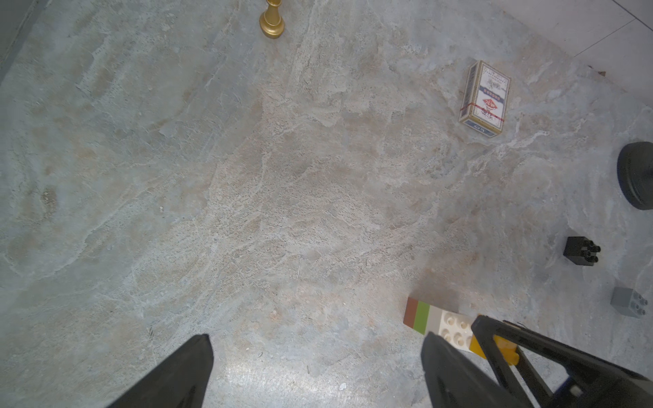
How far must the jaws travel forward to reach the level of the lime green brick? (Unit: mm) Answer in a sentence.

The approach depth from the fingertips to the lime green brick is about 113 millimeters.

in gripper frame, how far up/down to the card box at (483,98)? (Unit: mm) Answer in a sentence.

The gripper's vertical error to the card box at (483,98), expressed in its own frame, is 80 millimeters up.

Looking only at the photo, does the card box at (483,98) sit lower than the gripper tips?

No.

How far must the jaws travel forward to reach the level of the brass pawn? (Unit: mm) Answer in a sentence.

The approach depth from the fingertips to the brass pawn is about 263 millimeters.

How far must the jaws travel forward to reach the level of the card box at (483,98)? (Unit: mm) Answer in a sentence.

The approach depth from the fingertips to the card box is about 286 millimeters.

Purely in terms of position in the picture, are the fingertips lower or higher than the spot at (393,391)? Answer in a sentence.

In the picture, the fingertips appear higher than the spot at (393,391).

